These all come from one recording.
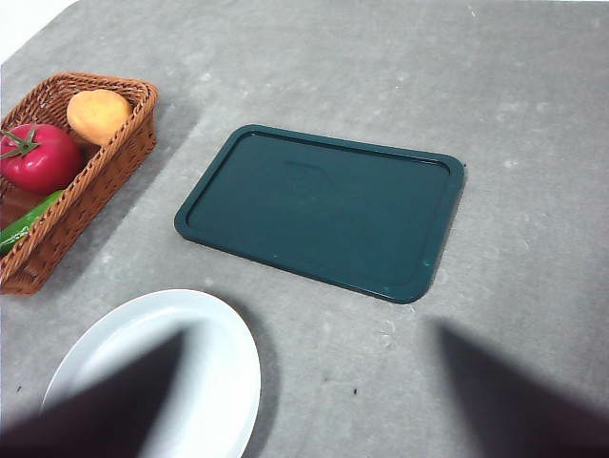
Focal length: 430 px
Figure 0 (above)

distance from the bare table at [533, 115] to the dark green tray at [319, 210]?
It comes to 9.5 inches.
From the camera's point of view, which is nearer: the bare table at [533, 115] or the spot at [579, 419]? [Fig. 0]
That's the spot at [579, 419].
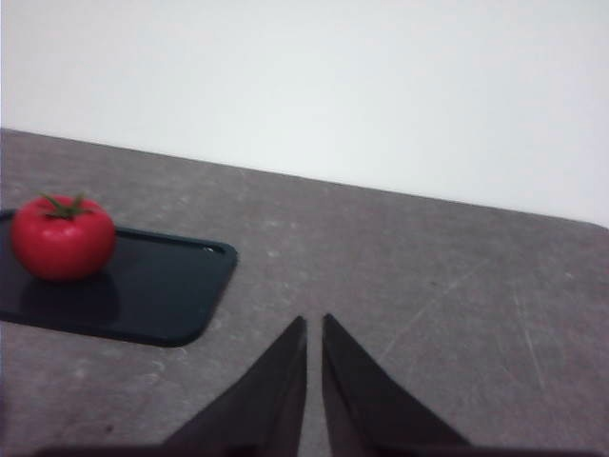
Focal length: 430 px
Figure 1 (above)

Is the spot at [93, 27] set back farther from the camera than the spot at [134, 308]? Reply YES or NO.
YES
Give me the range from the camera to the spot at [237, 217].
The camera is 22.3 inches from the spot at [237, 217].
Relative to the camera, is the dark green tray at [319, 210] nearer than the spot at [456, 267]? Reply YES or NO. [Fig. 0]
NO
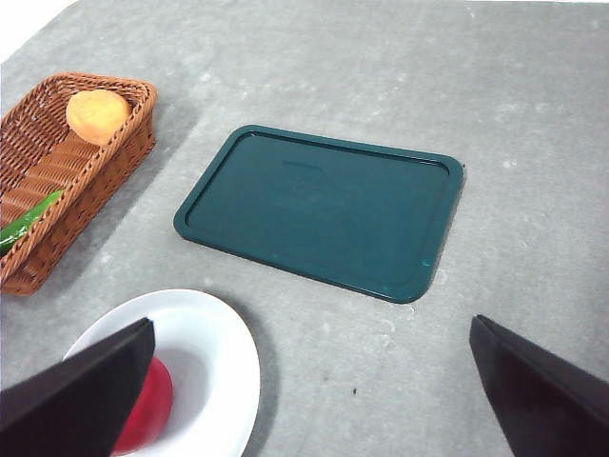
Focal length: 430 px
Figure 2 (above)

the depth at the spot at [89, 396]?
About 3.7 inches from the camera.
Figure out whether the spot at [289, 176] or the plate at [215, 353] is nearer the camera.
The plate at [215, 353] is closer.
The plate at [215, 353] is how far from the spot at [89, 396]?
Looks like 10.7 inches.
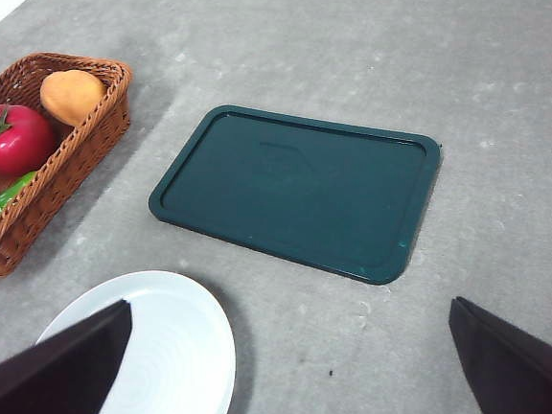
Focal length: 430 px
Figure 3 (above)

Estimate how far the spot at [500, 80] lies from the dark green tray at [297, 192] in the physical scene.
Around 9.8 inches.
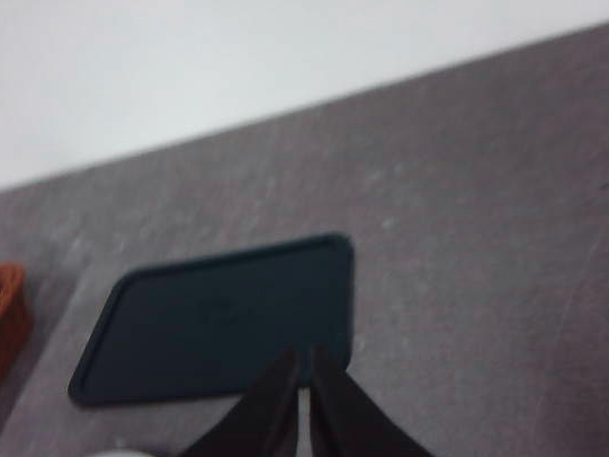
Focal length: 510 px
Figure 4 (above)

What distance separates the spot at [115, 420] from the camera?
The depth is 17.0 inches.
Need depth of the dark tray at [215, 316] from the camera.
Depth: 18.7 inches.
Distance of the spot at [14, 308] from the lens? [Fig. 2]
It's 17.0 inches away.
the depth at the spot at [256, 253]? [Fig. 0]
The depth is 15.9 inches.
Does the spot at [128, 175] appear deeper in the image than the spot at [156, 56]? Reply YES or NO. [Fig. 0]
NO
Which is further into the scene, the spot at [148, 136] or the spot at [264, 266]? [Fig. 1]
Probably the spot at [148, 136].
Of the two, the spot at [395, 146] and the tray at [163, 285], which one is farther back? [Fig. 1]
I'd go with the spot at [395, 146].
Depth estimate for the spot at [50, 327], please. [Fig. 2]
Roughly 16.2 inches from the viewpoint.
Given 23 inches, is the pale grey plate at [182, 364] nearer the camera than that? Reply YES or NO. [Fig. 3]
YES
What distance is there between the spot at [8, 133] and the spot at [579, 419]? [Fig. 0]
The distance is about 21.3 inches.
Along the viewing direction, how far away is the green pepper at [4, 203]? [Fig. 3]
17.7 inches from the camera.
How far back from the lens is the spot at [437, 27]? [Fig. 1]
It's about 25.6 inches away.
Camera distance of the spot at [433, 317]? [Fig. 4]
Close to 15.8 inches.
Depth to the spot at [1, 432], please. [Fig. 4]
Approximately 18.2 inches.
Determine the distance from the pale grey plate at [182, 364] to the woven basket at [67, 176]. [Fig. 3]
9.8 inches
